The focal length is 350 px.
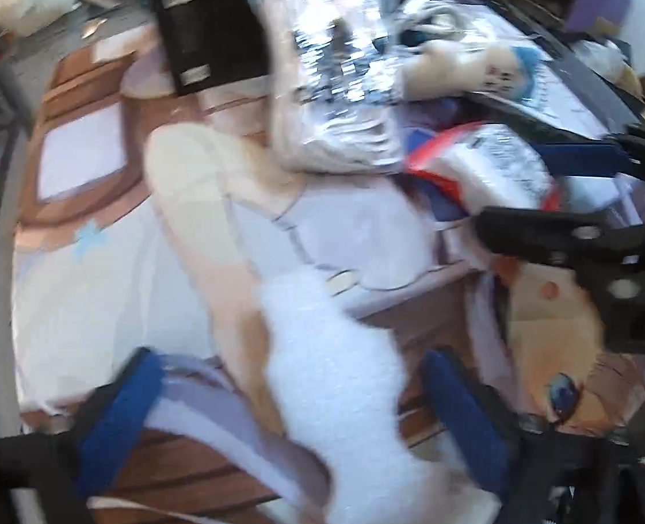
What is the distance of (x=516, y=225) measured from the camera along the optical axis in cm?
11.1

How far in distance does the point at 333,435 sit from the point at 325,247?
2.85 inches

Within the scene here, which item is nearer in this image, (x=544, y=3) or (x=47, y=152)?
(x=47, y=152)

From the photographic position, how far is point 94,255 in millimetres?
128

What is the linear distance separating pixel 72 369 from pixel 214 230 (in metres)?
0.081

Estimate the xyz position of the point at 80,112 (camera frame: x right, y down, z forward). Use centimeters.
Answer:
(-14.9, -9.3, 16.8)

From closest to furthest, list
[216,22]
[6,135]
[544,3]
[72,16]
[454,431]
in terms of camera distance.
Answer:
[454,431] < [216,22] < [6,135] < [72,16] < [544,3]

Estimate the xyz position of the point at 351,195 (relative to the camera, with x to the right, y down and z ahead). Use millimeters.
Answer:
(12, -28, 150)

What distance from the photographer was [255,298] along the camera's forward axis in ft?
0.414

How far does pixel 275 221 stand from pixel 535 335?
0.119 metres

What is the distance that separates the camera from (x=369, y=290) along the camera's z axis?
0.131 metres

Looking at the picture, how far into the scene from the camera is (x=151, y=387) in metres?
0.100

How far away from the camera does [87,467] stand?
0.198 ft

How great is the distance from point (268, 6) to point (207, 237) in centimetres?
10.4

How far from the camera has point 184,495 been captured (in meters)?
0.092

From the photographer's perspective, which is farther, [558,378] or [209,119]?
[209,119]

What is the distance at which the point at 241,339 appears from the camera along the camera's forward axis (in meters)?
0.119

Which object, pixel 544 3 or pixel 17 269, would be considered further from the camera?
pixel 544 3

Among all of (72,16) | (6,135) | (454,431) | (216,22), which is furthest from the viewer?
(72,16)

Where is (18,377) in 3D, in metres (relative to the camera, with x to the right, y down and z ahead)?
(-0.124, 0.049, 0.100)

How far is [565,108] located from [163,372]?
0.306 meters

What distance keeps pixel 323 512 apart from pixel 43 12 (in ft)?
1.637

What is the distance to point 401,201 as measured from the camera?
0.151m
